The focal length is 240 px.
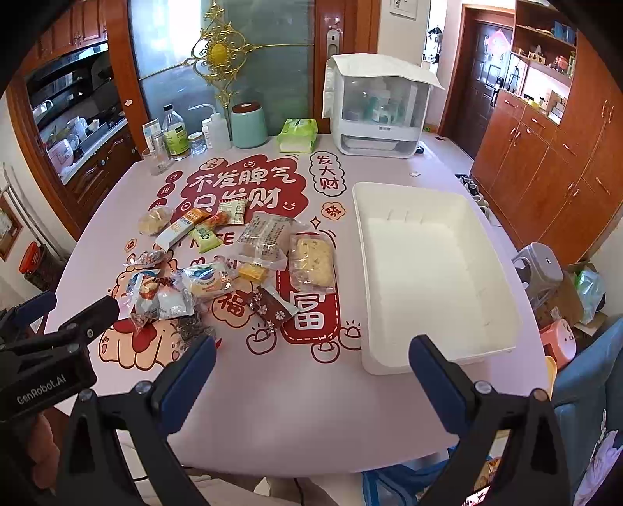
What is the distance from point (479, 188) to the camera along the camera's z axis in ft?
5.526

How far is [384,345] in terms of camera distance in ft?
1.014

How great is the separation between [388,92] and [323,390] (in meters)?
0.652

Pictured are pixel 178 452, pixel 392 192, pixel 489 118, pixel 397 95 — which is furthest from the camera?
pixel 489 118

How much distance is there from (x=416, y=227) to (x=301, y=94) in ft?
1.828

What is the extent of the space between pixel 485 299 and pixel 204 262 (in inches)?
19.38

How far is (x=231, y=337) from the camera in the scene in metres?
0.318

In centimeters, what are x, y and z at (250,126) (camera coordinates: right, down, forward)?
(-17.7, -40.6, 58.3)

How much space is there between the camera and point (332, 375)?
0.290m

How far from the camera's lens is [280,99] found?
61.7 centimetres

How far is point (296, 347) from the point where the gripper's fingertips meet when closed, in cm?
19.7

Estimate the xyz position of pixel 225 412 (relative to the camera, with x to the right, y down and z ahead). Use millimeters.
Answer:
(-114, 189, 255)

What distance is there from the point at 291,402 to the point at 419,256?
0.322 m

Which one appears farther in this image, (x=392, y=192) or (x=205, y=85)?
(x=205, y=85)

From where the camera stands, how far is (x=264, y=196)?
0.496 metres

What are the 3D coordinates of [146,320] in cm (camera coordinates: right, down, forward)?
(-26.5, 8.3, 30.7)

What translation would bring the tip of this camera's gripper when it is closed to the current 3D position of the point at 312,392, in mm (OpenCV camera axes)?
(-1, 123, 148)

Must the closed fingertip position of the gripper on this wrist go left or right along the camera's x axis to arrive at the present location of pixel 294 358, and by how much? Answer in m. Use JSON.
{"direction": "left", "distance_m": 0.024}

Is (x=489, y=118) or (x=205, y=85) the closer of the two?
(x=205, y=85)

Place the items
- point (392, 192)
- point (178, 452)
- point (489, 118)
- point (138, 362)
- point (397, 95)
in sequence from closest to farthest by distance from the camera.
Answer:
point (178, 452) < point (138, 362) < point (392, 192) < point (397, 95) < point (489, 118)

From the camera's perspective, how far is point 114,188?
567 mm

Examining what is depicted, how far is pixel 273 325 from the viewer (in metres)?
0.315

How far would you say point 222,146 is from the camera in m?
0.629

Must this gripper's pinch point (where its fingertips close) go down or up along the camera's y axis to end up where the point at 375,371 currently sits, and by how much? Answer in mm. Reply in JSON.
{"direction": "down", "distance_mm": 89}

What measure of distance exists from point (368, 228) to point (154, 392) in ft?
1.387

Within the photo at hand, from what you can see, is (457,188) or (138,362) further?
(457,188)

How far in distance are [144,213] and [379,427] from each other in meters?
0.656
